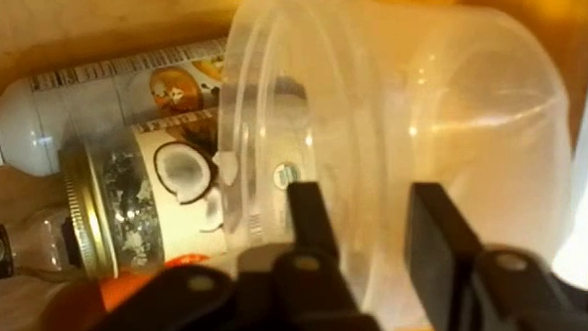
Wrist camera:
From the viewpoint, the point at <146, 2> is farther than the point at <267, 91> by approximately twenty-one centimetres.
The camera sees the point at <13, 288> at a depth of forty-nine centimetres.
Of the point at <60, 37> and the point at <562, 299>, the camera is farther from the point at <60, 37>.
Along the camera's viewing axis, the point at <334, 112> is nineteen centimetres out.
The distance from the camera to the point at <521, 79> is nineteen centimetres.
